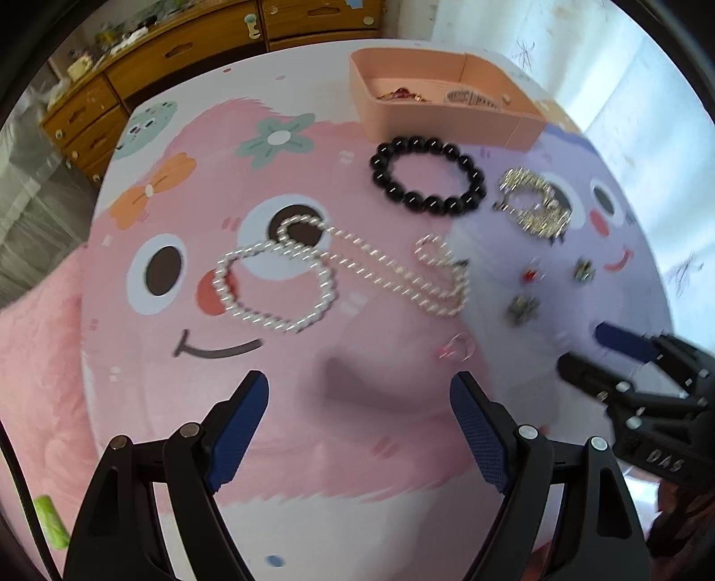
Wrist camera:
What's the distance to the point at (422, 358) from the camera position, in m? Estimated at 0.165 meters.
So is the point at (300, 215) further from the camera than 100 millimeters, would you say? Yep
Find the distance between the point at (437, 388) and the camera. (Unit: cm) Somewhere near 16.1 centimeters.
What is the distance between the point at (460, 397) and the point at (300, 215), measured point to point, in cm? Close to 15.8 centimeters.
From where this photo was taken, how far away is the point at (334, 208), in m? 0.191 meters from the camera.
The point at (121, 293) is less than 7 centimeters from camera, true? Nope
